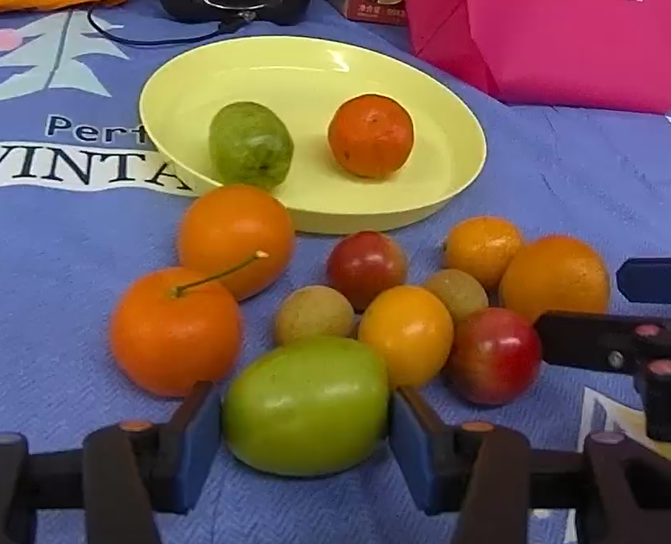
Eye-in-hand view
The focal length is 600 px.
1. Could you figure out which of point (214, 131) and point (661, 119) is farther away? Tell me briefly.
It would be point (661, 119).
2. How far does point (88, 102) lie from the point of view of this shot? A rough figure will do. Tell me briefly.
Looks like 31 cm.
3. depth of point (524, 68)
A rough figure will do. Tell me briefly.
39 cm.
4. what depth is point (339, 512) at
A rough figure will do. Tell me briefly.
16 cm, roughly.
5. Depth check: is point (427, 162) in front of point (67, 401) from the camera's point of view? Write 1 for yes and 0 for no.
0
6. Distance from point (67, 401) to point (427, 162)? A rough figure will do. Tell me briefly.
Just about 22 cm.
